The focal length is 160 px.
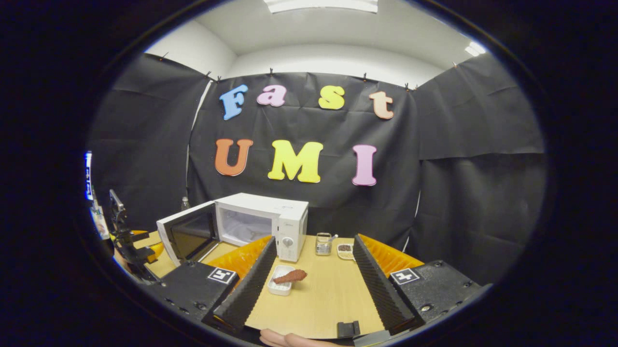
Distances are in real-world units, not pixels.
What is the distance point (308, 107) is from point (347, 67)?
655mm

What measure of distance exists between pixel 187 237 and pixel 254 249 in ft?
1.934

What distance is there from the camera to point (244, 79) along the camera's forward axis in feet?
3.182

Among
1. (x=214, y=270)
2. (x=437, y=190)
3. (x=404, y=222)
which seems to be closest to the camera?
(x=214, y=270)

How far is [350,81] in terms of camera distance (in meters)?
0.982

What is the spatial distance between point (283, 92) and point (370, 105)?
0.664m

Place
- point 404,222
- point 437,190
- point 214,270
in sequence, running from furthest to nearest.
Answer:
point 404,222 > point 437,190 > point 214,270

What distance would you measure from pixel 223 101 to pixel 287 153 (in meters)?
0.740

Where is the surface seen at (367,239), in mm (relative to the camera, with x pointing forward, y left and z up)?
(129, -55, -69)

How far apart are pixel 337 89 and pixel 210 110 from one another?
3.345 feet

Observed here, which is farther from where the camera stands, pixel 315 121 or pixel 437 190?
pixel 315 121

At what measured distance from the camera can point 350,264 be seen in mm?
561

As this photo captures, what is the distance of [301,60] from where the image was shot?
1045 mm

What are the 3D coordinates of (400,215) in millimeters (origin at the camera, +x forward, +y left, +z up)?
(896, -619, -300)

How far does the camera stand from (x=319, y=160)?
3.251 ft

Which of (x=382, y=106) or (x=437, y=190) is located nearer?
(x=437, y=190)

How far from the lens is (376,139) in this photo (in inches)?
36.92

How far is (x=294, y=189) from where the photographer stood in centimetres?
100.1

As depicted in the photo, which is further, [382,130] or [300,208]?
[382,130]

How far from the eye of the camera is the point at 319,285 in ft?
1.359

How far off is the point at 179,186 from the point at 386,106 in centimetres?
167.4

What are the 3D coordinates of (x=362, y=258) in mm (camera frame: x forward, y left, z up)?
(108, -45, -78)

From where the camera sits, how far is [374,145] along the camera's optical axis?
3.082ft
